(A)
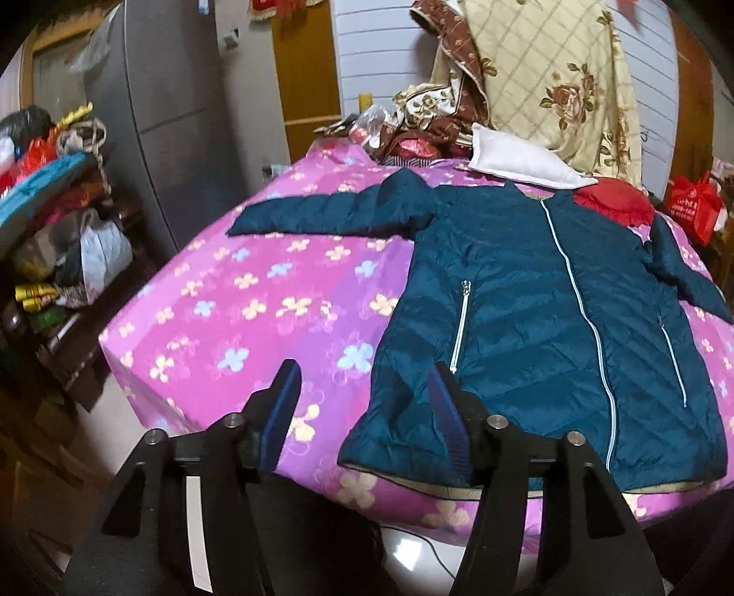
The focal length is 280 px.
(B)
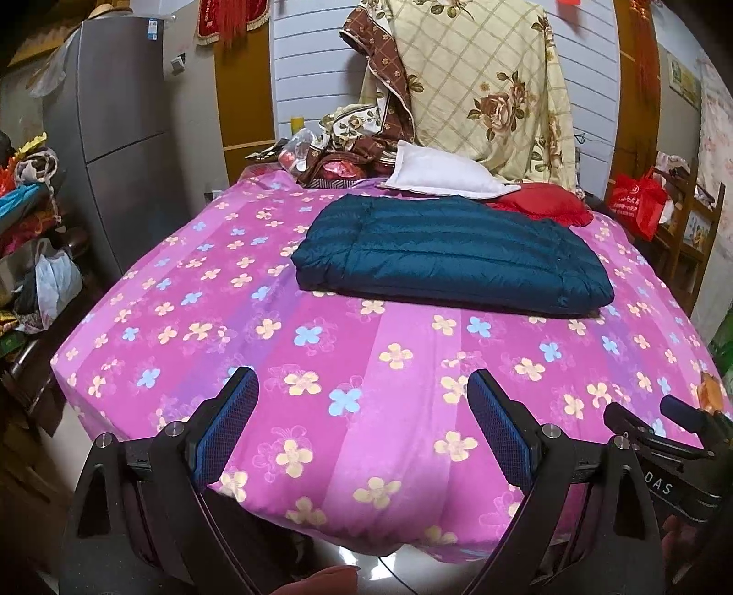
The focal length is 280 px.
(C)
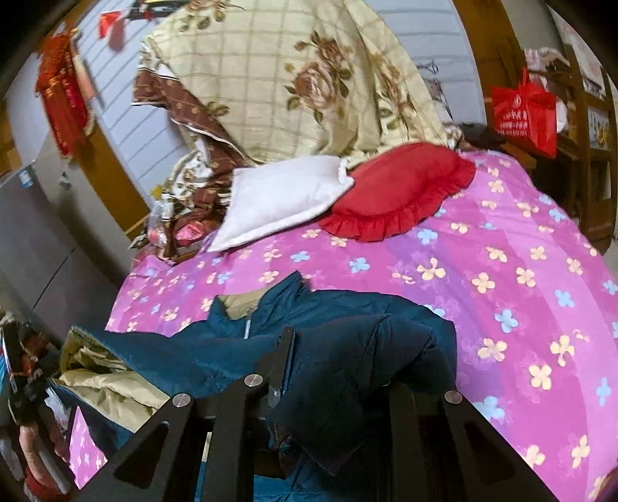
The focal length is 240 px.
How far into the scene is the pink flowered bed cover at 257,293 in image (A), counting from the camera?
40.5 centimeters

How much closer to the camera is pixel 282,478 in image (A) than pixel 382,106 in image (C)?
43.7 centimeters

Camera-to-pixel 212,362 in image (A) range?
31.3 centimeters

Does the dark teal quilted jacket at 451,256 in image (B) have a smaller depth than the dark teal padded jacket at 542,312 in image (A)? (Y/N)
N

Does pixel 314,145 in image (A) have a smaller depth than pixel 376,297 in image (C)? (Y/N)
N

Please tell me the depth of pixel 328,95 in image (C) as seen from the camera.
62.1 centimeters

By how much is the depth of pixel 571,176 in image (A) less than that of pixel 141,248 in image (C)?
27.3 centimeters

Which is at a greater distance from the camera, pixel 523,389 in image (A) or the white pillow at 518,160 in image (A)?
the white pillow at 518,160 in image (A)

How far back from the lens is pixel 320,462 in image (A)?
22.3 centimeters

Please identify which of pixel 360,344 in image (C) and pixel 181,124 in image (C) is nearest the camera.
pixel 360,344 in image (C)

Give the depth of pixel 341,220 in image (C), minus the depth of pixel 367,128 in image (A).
-45.6 centimeters

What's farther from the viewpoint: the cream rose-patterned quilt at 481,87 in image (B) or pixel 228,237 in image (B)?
the cream rose-patterned quilt at 481,87 in image (B)

